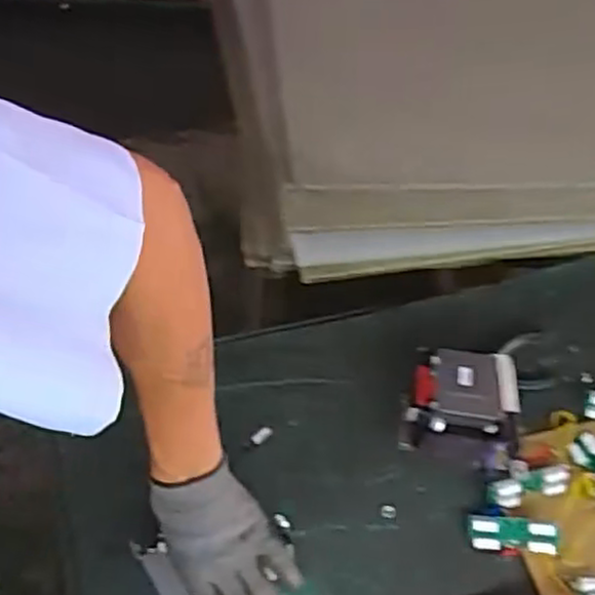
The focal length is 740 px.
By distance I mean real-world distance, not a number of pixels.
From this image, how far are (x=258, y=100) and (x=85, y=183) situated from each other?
103.5 centimetres

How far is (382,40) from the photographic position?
1232 mm

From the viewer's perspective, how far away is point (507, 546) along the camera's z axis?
0.77 meters

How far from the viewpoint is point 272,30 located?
127.5 centimetres

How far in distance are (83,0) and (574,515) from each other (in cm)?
204.2

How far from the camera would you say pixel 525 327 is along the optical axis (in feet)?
2.98

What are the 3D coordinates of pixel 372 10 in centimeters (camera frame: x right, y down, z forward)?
(12.1, -45.9, 120.6)

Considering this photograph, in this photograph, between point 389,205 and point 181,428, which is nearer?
point 181,428

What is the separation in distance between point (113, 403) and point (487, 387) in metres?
0.46

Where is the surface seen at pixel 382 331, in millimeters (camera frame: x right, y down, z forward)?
(103, 43, 903)

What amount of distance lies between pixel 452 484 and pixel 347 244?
0.31 meters

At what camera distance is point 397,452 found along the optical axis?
0.83 metres

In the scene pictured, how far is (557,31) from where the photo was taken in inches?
46.82

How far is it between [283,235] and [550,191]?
0.35m

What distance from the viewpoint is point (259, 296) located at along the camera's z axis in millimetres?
1658

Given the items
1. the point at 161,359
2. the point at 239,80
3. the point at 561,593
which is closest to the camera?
the point at 161,359

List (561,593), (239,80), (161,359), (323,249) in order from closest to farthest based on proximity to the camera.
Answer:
(161,359), (561,593), (323,249), (239,80)

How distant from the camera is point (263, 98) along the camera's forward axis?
1353 millimetres

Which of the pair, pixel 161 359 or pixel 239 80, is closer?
pixel 161 359

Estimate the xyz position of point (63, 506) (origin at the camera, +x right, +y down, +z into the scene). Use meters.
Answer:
(-0.257, 0.229, 0.795)

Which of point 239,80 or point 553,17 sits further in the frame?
point 239,80

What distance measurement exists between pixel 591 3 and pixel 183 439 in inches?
38.73

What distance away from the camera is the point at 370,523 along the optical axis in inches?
30.76
